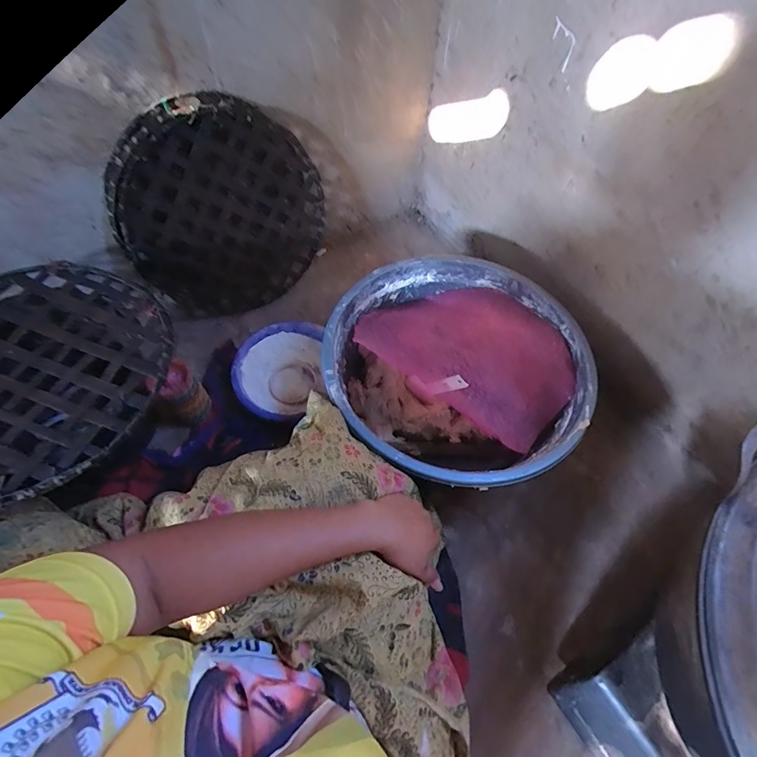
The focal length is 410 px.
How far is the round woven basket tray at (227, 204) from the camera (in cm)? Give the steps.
Opposite edges: (213, 90), (213, 317)
Physical span ~ 43.0 cm
Span in the image = 317 - 90 = 227 px
Distance = focal length * physical span / span in the image = 410 * 43.0 / 227 = 77.7 cm
